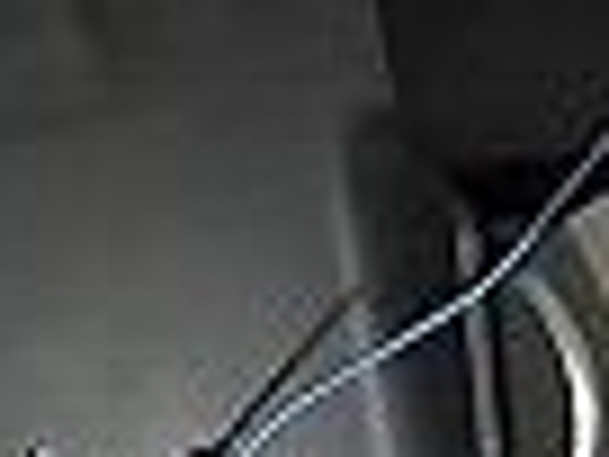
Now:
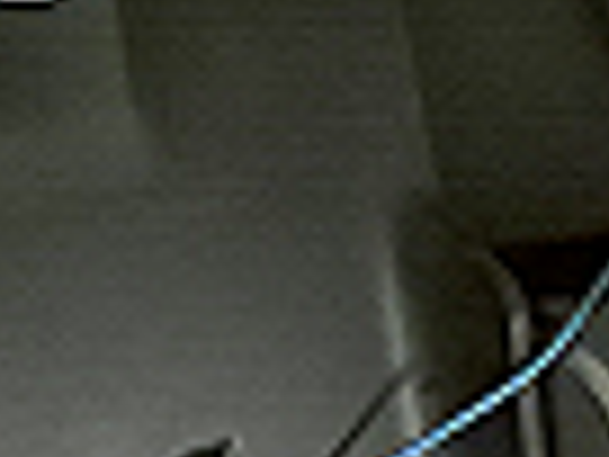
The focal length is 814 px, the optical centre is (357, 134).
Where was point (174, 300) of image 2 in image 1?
[121, 219]
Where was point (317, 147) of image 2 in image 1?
[267, 66]
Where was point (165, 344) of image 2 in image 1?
[113, 263]
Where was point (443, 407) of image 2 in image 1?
[395, 324]
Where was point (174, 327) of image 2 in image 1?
[121, 245]
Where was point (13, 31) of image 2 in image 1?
out of view
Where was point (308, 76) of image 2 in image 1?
out of view
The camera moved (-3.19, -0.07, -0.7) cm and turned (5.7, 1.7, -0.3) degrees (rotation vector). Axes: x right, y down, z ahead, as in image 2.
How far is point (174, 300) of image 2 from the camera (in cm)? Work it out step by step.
Same point in image 1: (121, 219)
Lens distortion: small
With the camera's turn undone = (121, 219) rotated by (-5.7, -1.7, 0.3) degrees = (90, 302)
Parallax in x = 90 - 174 = -84 px
Pixels from centre = 90 - 357 = -267 px
Depth = (focal length * move right - pixels from centre * move ahead) / parallax = (814 * (-3.19) - (-267) * (-0.7)) / (-84) = (-2596.66 - 186.9) / (-84) = -2783.56 / (-84) = 33.1 cm
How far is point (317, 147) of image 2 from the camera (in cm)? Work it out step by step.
Same point in image 1: (267, 66)
Lens distortion: small
With the camera's turn undone = (267, 66) rotated by (-5.7, -1.7, 0.3) degrees = (243, 147)
Parallax in x = 243 - 317 = -74 px
Pixels from centre = 243 - 357 = -114 px
Depth = (focal length * move right - pixels from centre * move ahead) / parallax = (814 * (-3.19) - (-114) * (-0.7)) / (-74) = (-2596.66 - 79.8) / (-74) = -2676.46 / (-74) = 36.2 cm
